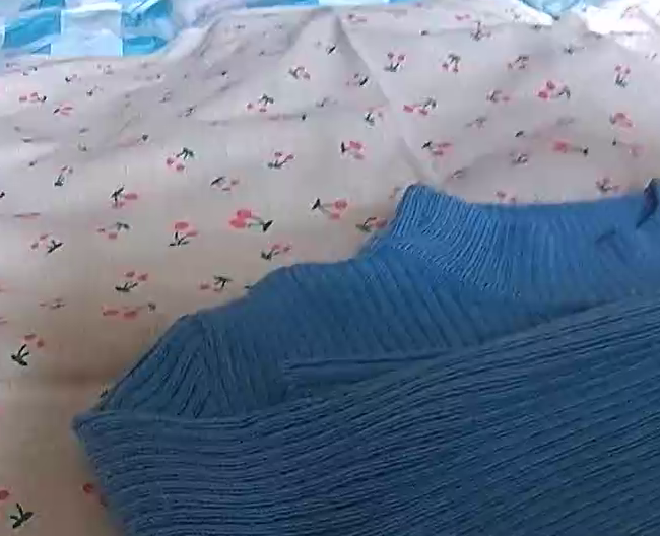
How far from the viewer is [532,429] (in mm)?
186

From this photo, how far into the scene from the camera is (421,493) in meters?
0.176

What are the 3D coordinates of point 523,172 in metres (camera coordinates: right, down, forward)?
(0.086, -0.044, 0.327)

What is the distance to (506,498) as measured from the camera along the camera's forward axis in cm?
17.1

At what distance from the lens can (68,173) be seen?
0.359 metres

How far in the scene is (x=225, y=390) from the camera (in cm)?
21.0

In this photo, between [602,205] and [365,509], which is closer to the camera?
[365,509]

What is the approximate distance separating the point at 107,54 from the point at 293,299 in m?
0.379

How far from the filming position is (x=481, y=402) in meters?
0.193

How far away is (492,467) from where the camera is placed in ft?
0.585

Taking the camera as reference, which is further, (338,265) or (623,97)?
(623,97)

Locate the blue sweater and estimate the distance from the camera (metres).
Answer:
(524, 430), 0.186 metres

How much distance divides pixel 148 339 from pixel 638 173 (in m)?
0.238

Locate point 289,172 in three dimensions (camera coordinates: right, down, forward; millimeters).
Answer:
(-17, -44, 347)

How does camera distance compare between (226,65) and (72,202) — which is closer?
(72,202)

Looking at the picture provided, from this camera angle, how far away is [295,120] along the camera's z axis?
0.371 metres

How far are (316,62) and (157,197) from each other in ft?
0.453
